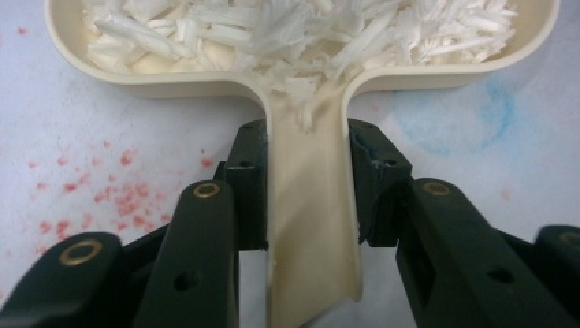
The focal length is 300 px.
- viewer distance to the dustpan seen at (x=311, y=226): 98 mm.
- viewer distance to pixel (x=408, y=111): 116 mm.
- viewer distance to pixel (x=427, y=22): 102 mm.
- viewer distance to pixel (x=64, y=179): 118 mm.
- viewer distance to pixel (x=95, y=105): 122 mm.
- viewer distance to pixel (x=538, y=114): 113 mm.
